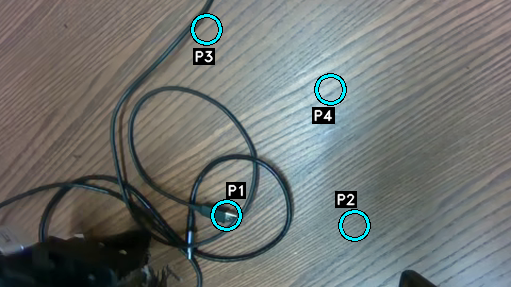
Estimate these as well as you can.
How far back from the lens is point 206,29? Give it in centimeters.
33.8 centimetres
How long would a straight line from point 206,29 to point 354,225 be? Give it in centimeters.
23.1 centimetres
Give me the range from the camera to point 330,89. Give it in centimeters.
31.0 centimetres
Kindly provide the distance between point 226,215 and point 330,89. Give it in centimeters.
15.5 centimetres
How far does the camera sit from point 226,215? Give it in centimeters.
33.9 centimetres
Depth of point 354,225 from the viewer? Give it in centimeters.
31.2 centimetres
